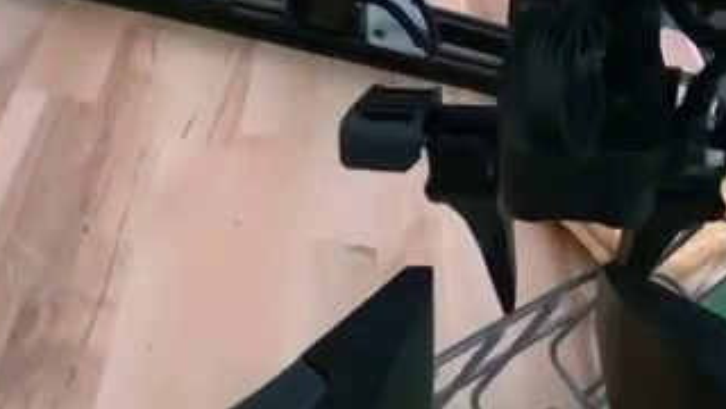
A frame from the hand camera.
From the viewpoint of this photo, the surface at x=350, y=262 is 43.8 cm away.
The picture puts the surface at x=141, y=144 at a depth of 45.0 cm.
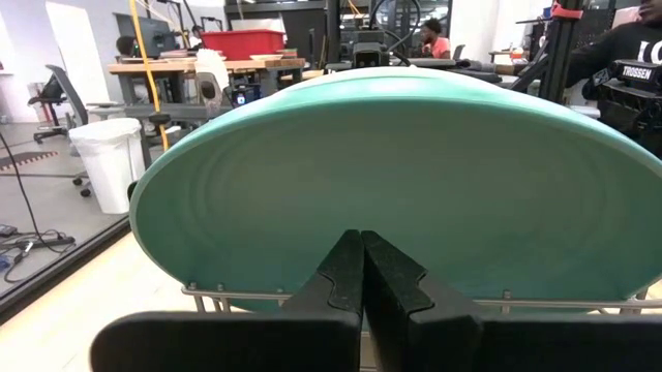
From the viewpoint of this photo, the surface at x=415, y=89 is 8.0 cm away.
The picture puts the surface at x=54, y=253 at a depth of 202.6 cm.
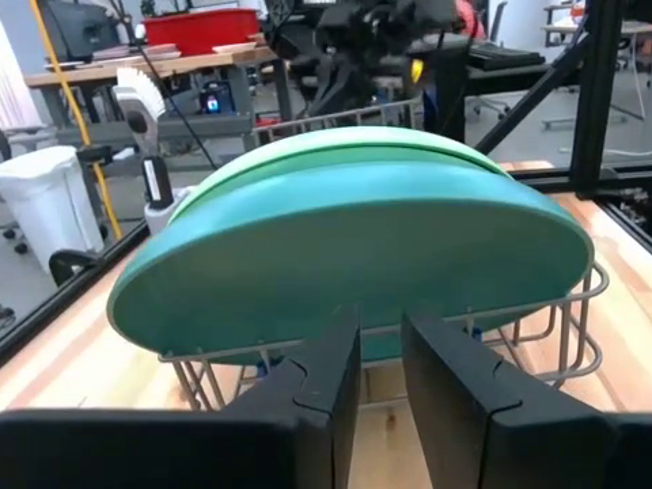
From the viewpoint of this photo, the surface at x=419, y=395 is 9.2 cm away.
The picture puts the surface at x=166, y=186 at a depth of 70.9 cm.
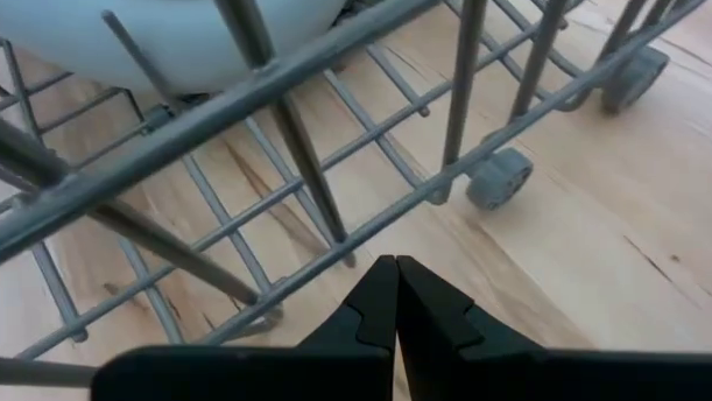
From the viewpoint of this photo, the surface at x=256, y=125 is 20.0 cm away.
The picture puts the surface at x=589, y=146 at a depth of 16.5 cm.
